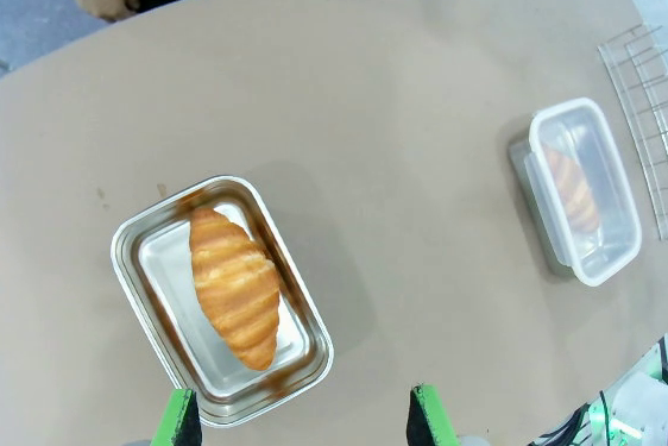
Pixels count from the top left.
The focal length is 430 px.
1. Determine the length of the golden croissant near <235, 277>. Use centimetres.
close to 12.4 cm
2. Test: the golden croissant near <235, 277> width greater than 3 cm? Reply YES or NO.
YES
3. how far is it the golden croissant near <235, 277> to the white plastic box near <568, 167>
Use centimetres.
Looks like 35.3 cm.
